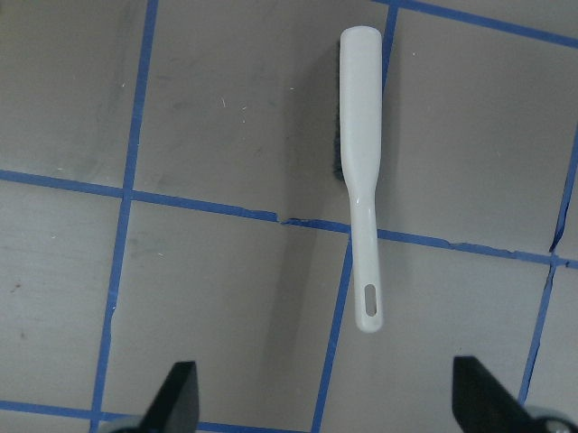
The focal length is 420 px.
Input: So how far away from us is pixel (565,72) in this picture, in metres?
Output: ~0.452 metres.
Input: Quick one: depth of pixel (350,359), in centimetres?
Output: ~46.6 centimetres.
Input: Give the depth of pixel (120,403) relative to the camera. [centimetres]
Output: ~44.5 centimetres.
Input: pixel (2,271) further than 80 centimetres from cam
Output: No.
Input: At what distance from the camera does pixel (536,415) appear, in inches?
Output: ~19.5 inches.
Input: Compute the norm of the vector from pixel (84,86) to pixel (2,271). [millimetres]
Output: ~203 millimetres.
